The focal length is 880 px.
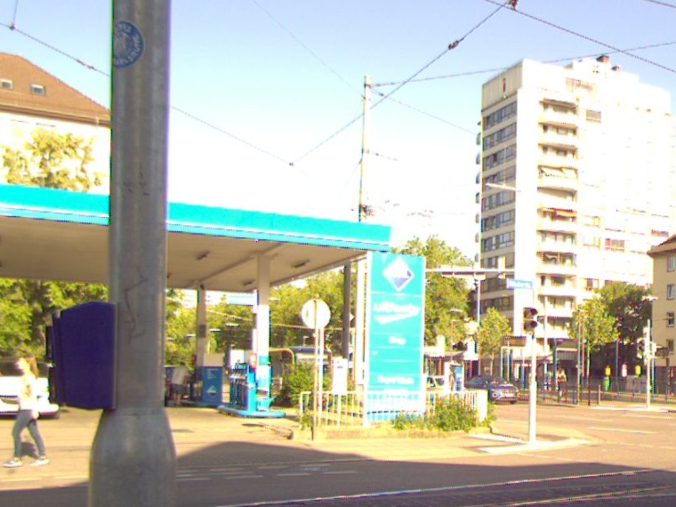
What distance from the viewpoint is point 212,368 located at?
32.9 m

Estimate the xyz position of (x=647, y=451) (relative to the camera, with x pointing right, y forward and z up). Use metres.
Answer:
(5.33, 14.37, -3.27)

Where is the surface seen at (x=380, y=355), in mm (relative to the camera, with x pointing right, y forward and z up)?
(946, 19830, -2201)

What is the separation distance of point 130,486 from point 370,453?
570cm

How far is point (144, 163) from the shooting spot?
1815 millimetres

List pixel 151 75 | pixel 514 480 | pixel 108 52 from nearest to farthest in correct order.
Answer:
pixel 108 52 → pixel 151 75 → pixel 514 480

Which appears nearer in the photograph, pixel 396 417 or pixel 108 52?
pixel 108 52

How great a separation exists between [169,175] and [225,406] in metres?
25.8

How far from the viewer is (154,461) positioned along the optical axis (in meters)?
14.4

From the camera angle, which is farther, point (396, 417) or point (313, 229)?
point (313, 229)

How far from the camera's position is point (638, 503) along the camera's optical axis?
8362mm

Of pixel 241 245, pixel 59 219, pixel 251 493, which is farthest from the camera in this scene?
pixel 241 245

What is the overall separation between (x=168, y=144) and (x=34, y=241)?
1080 inches

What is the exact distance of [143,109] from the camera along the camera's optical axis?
1.90 metres

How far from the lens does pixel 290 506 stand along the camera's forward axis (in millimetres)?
8551

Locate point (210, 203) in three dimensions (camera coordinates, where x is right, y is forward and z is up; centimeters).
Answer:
(-305, 2318, 114)

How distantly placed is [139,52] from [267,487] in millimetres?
8702

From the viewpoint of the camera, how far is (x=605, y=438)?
17.8m

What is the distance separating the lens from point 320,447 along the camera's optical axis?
15827 mm

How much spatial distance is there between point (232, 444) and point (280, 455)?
1.32 metres

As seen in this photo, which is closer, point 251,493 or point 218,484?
point 251,493

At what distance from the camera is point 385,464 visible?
506 inches

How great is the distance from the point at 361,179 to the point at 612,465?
2247 centimetres
